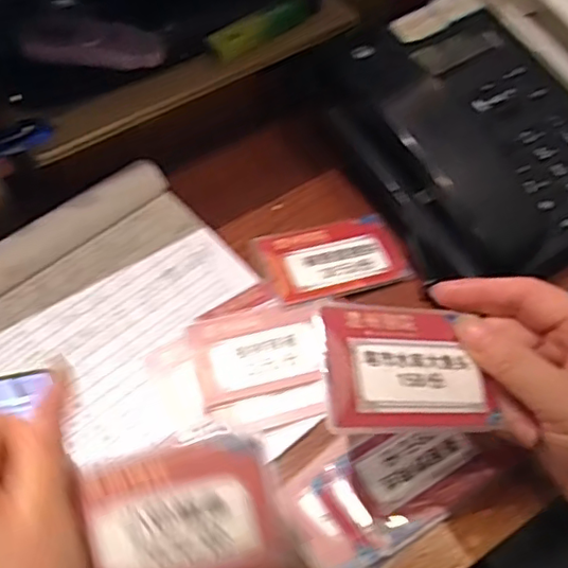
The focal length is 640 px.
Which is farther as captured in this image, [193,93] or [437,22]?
[437,22]

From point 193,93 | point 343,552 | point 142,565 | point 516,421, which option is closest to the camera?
point 142,565

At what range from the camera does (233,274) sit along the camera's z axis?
0.408m

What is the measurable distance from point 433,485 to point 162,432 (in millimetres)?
153

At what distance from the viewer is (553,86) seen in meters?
0.459

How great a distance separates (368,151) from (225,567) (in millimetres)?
274

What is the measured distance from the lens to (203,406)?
0.356 meters

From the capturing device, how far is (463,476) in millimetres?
338

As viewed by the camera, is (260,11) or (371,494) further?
(260,11)

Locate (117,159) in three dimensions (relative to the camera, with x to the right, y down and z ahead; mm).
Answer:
(-112, -82, 439)

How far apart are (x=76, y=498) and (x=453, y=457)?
0.201 meters

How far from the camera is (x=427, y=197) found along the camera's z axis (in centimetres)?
39.7

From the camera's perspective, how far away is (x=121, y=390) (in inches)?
14.33

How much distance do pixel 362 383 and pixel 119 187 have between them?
24.2cm

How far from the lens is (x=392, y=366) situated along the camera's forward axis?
0.275 metres

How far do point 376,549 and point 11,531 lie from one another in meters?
0.183

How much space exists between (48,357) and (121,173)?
0.447 feet

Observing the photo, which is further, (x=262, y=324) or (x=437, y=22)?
(x=437, y=22)

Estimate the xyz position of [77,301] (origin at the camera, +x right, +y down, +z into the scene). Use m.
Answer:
(-0.127, 0.011, 0.395)

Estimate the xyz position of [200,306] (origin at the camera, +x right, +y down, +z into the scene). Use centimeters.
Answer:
(-5.1, 1.5, 39.4)

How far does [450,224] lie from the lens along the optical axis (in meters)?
0.392

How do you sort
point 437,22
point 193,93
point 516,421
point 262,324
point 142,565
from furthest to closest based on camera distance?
point 437,22 → point 193,93 → point 262,324 → point 516,421 → point 142,565

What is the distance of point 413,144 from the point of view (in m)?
0.391
